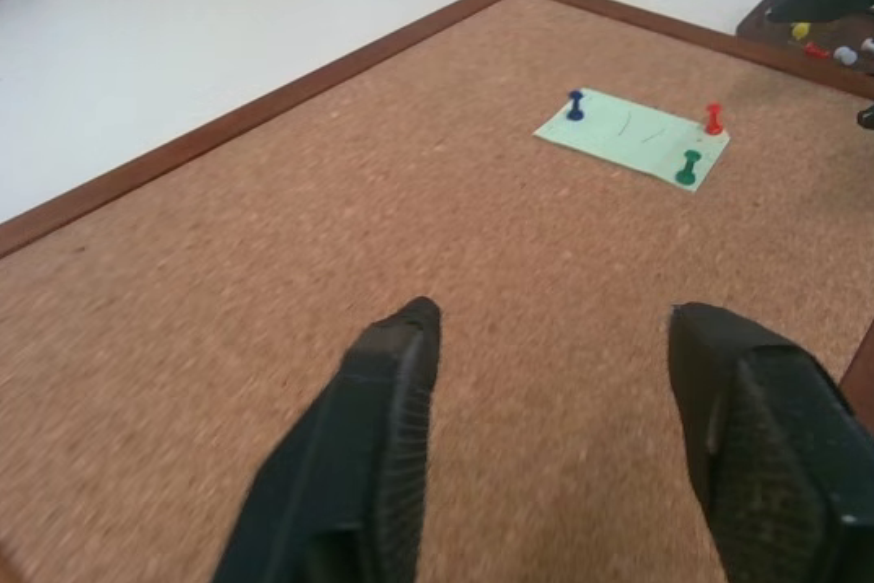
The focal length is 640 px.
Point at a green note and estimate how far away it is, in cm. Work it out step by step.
Position in the image: (633, 135)
Edge pixels: (560, 109), (713, 163)
Size in pixels = √((713 − 560)² + (163 − 109)²) = 162 px
Real size ≈ 7.6 cm
Depth = focal length × real size ÷ size in pixels = 640 × 7.6 ÷ 162 = 30.0 cm
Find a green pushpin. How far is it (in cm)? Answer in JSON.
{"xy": [684, 176], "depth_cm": 25.9}
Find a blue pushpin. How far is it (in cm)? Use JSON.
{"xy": [575, 113], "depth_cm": 29.7}
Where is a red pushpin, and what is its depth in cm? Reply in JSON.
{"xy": [713, 127], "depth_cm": 28.5}
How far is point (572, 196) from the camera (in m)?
0.256
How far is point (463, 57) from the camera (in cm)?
34.2
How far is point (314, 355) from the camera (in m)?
0.201
